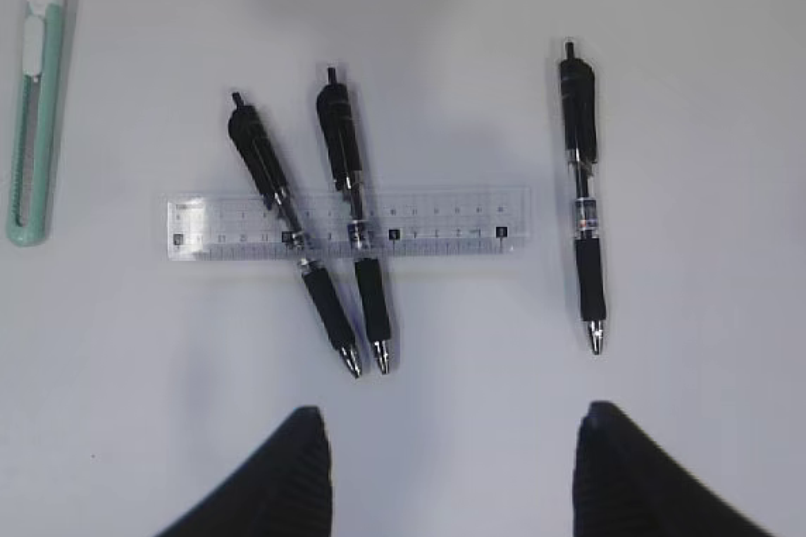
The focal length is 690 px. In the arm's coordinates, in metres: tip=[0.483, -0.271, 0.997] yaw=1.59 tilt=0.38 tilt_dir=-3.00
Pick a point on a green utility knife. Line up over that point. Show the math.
Green utility knife: pixel (42, 45)
Going straight down, the gripper lands at: (459, 312)
Offset right in the image ≈ -0.198 m
Offset up in the image ≈ 0.128 m
Image right, in the arm's axes = (cos(yaw), sin(yaw)) = (cos(1.59), sin(1.59)) = (-0.019, 1.000)
Image up, in the arm's axes = (-sin(yaw), cos(yaw)) = (-1.000, -0.019)
Move = offset right × image right + offset up × image up = -0.198 × (-0.019, 1.000) + 0.128 × (-1.000, -0.019) = (-0.124, -0.200) m
New position = tip + move = (0.483, -0.271) + (-0.124, -0.200) = (0.359, -0.471) m
Distance to move = √((-0.124)² + (-0.200)²) = 0.235 m
Lined up already (within 0.02 m)? 0.235 ≥ 0.02, so no
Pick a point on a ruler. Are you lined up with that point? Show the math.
Ruler: pixel (424, 221)
Going straight down, the gripper lands at: (459, 312)
Offset right in the image ≈ -0.016 m
Offset up in the image ≈ 0.043 m
Image right, in the arm's axes = (cos(yaw), sin(yaw)) = (cos(1.59), sin(1.59)) = (-0.019, 1.000)
Image up, in the arm's axes = (-sin(yaw), cos(yaw)) = (-1.000, -0.019)
Move = offset right × image right + offset up × image up = -0.016 × (-0.019, 1.000) + 0.043 × (-1.000, -0.019) = (-0.043, -0.017) m
New position = tip + move = (0.483, -0.271) + (-0.043, -0.017) = (0.440, -0.288) m
Distance to move = √((-0.043)² + (-0.017)²) = 0.046 m
Lined up (within 0.02 m)? 0.046 ≥ 0.02, so no
